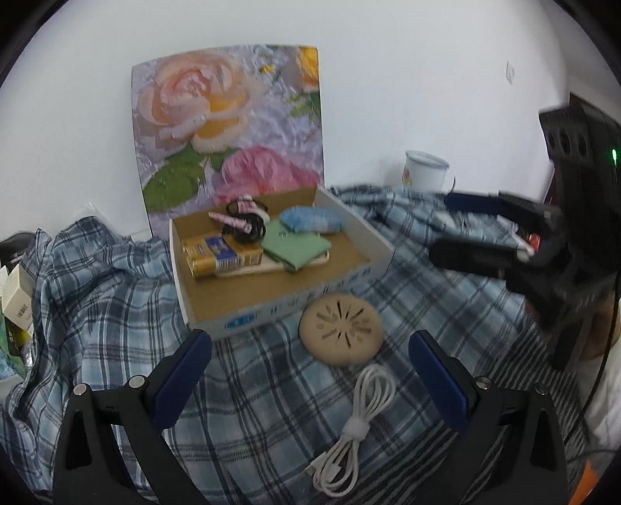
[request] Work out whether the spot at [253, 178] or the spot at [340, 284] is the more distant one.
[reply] the spot at [253, 178]
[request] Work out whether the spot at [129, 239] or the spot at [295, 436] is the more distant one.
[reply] the spot at [129, 239]
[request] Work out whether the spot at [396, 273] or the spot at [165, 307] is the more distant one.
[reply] the spot at [396, 273]
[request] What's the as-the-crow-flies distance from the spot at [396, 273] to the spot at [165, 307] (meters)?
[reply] 0.289 meters
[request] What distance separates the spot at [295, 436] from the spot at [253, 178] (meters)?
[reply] 0.335 meters
